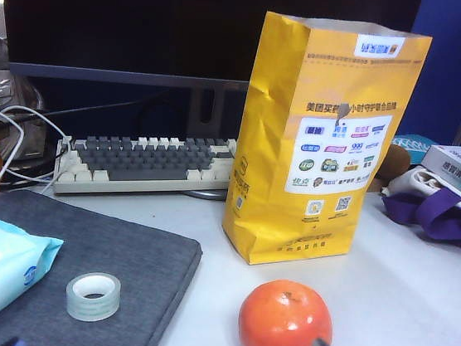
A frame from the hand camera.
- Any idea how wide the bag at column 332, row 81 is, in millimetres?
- 164 mm
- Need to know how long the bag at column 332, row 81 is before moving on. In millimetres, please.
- 286 mm
